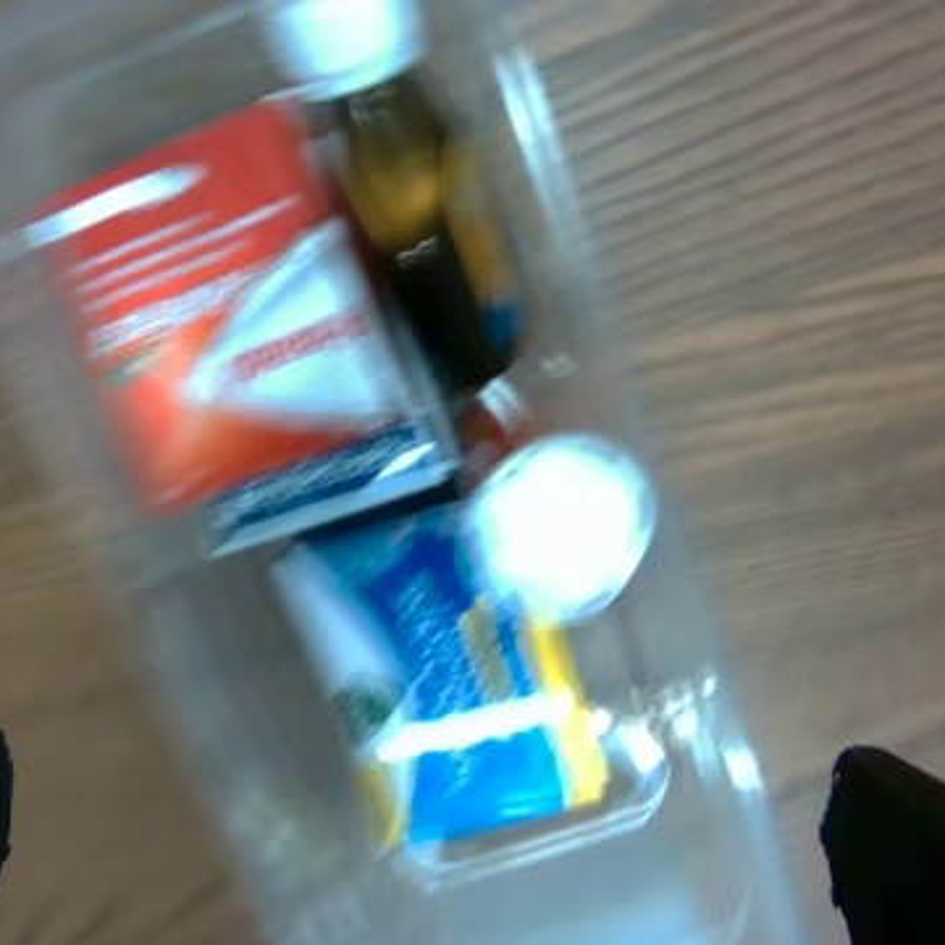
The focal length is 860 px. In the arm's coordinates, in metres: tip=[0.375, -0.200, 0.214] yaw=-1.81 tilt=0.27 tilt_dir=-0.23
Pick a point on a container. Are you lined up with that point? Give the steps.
Container: pixel (72, 80)
Spot straight below the gripper: (415, 486)
Gap right in the picture ≈ -0.114 m
Gap up in the picture ≈ 0.128 m
Picture right, in the arm's axes = (cos(yaw), sin(yaw)) = (cos(-1.81), sin(-1.81)) = (-0.237, -0.972)
Picture up, in the arm's axes = (-sin(yaw), cos(yaw)) = (0.972, -0.237)
Move = gap right · picture right + gap up · picture up = -0.114 · (-0.237, -0.972) + 0.128 · (0.972, -0.237) = (0.151, 0.080) m
Goal = tip + move = (0.375, -0.200) + (0.151, 0.080) = (0.526, -0.120) m
Distance to move = √(0.151² + 0.080²) = 0.171 m
Lined up (within 0.02 m)? 0.171 ≥ 0.02, so no
